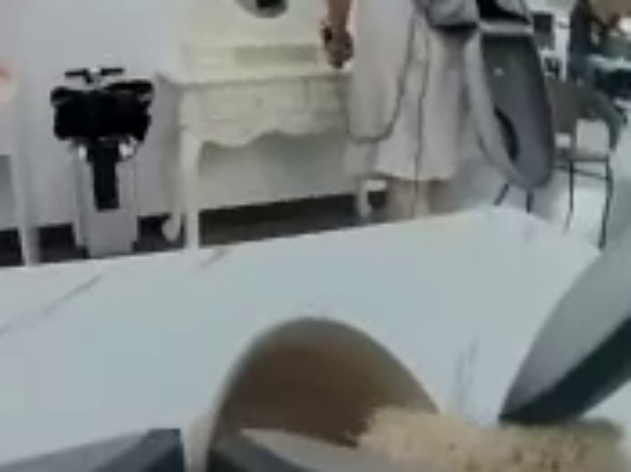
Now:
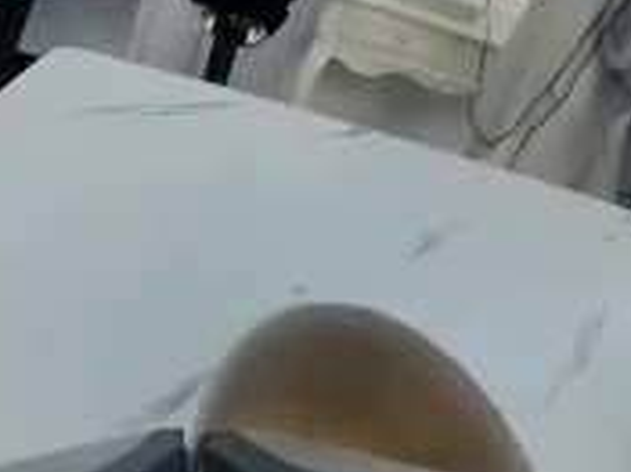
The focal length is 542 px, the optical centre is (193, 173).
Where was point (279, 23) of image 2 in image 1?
[145, 128]
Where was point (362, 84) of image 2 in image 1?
[241, 153]
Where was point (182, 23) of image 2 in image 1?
[57, 160]
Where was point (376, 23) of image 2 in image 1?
[232, 96]
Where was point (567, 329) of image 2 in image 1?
[444, 374]
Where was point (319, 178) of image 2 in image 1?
[191, 324]
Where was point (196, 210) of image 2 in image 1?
[89, 409]
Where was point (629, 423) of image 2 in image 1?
hidden
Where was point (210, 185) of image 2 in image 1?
[96, 377]
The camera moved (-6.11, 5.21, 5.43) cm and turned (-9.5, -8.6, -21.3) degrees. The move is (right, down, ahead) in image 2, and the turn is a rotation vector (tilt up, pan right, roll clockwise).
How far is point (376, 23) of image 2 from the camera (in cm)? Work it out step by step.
In image 1: (232, 96)
Lens distortion: too large to triangulate
Depth by eye ≈ 178.9 cm
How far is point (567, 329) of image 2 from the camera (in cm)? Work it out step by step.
In image 1: (444, 374)
Lens distortion: too large to triangulate
Depth by eye ≈ 30.2 cm
